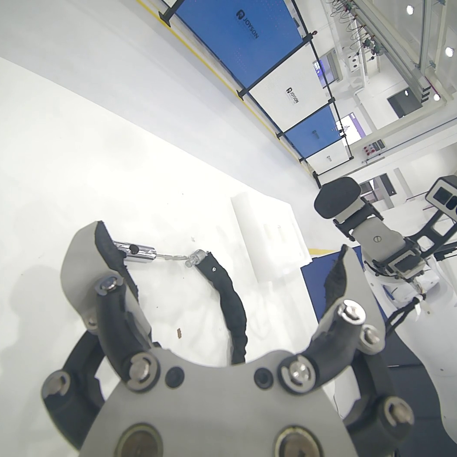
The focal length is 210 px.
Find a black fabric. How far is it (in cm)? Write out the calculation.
Position in the image: (230, 300)
Endpoints: (207, 253), (245, 355)
Span in pixels = √((245 - 207)² + (355 - 253)²) = 109 px
Physical span ≈ 15.6 cm
Depth = focal length · physical span / span in pixels = 210 · 15.6 / 109 = 30.1 cm
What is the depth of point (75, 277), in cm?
8.5
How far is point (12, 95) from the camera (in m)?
0.19
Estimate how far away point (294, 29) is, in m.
2.42
